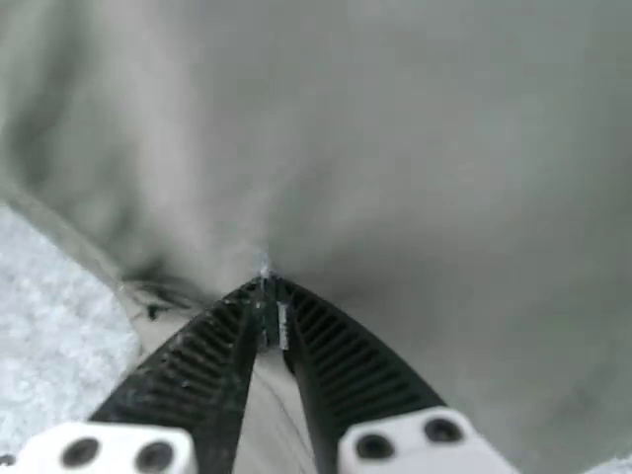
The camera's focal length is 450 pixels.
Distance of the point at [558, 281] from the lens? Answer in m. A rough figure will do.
About 0.13 m.
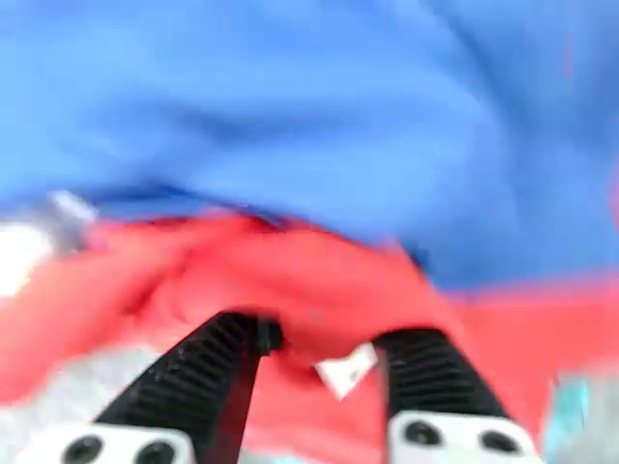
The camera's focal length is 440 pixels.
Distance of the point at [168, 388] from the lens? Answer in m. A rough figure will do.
About 0.09 m.
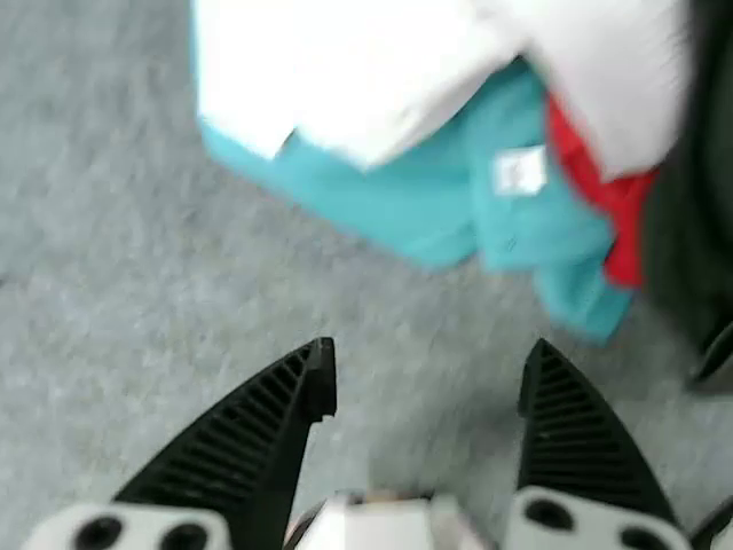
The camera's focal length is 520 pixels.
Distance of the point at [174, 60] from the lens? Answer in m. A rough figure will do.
About 0.20 m.
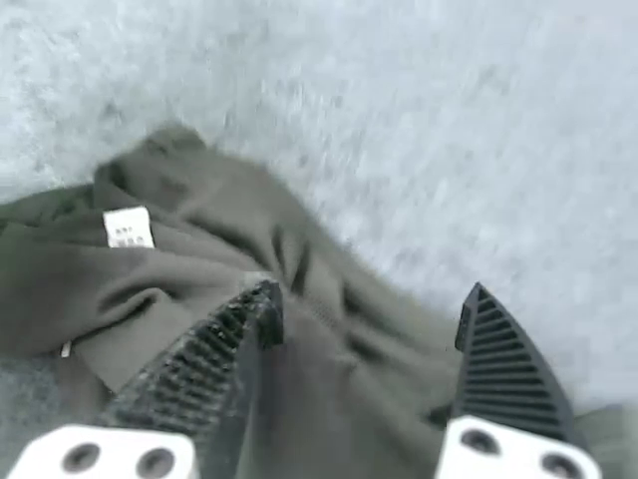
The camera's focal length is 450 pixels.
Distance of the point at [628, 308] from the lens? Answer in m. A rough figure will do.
About 0.22 m.
